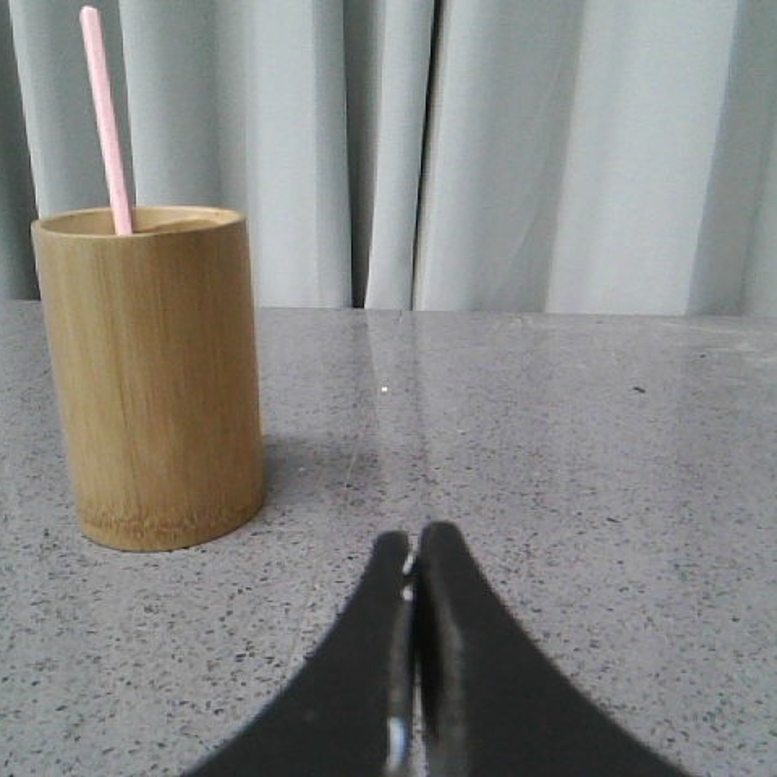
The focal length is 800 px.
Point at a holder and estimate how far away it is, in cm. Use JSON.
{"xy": [149, 374], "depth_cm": 29.8}
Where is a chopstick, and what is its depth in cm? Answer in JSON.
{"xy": [106, 115], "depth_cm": 34.2}
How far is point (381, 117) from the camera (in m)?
0.648
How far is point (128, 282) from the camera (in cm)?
28.5
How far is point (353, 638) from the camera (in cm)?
8.3
